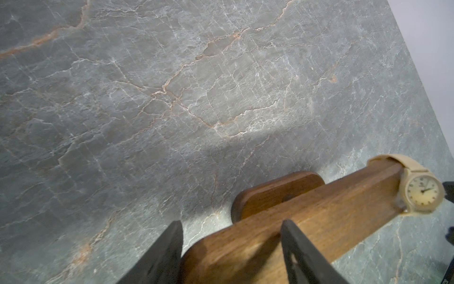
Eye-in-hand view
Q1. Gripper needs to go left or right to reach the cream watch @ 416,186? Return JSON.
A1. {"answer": "right"}

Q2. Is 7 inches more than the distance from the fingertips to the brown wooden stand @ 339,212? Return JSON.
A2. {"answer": true}

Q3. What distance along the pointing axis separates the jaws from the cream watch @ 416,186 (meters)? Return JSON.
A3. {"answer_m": 0.039}

